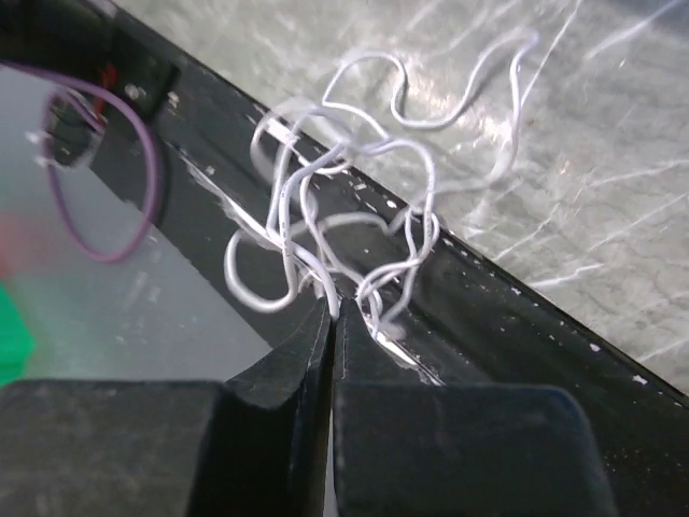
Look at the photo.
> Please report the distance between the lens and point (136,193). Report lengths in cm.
The camera is 33.3 cm from point (136,193).
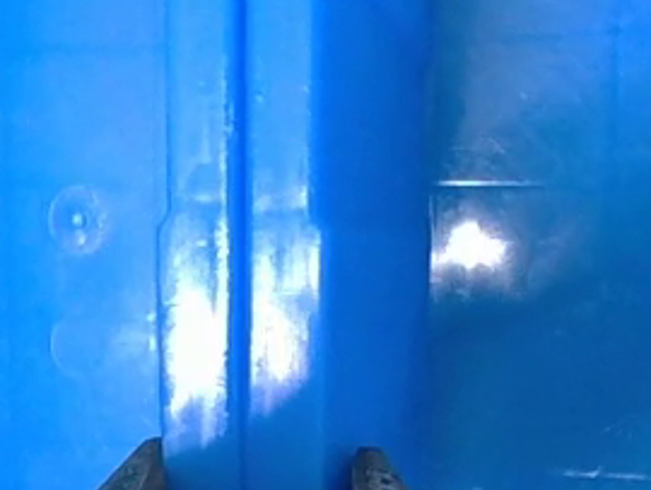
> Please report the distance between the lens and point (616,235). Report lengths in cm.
The camera is 20.9 cm from point (616,235).
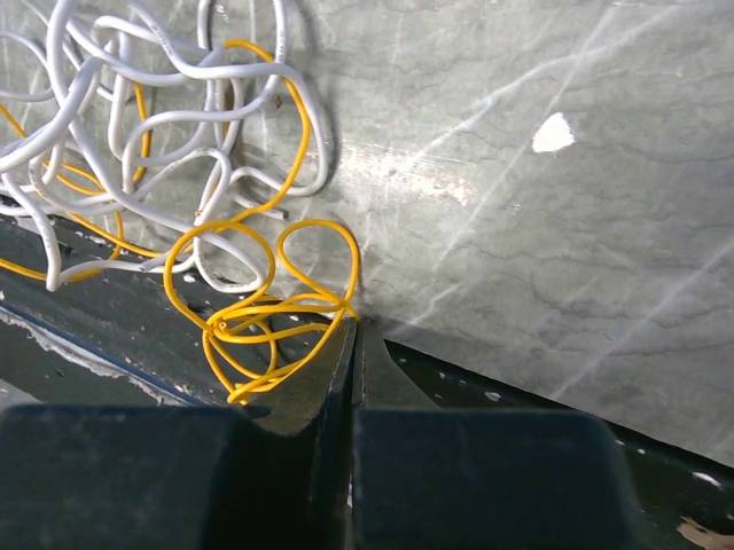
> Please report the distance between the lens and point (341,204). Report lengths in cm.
The camera is 13.9 cm from point (341,204).
